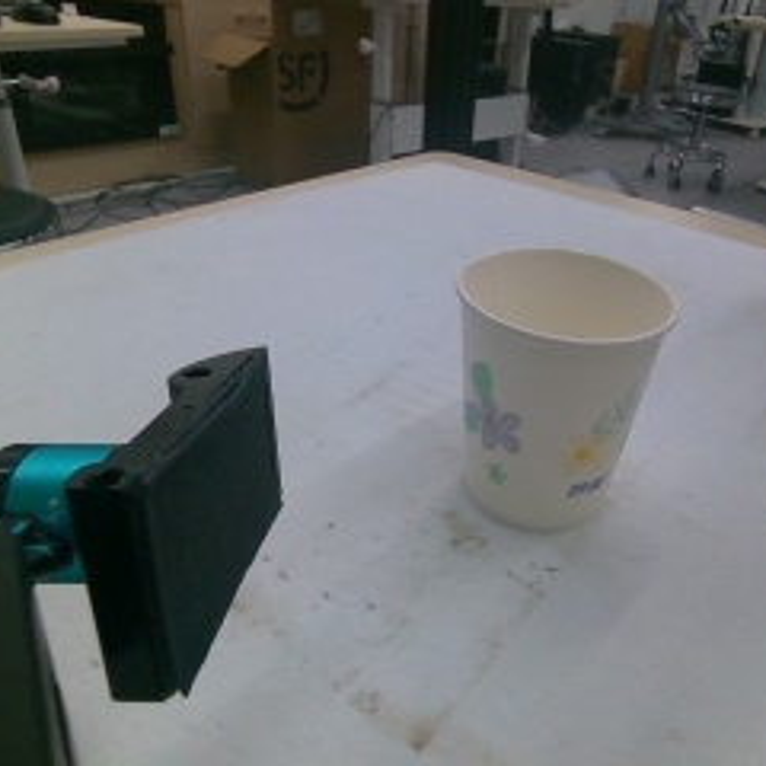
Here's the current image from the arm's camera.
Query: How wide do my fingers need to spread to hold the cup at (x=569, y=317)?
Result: 2 inches
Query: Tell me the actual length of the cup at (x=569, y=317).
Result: 4 inches
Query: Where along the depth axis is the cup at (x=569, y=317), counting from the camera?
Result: 10 inches
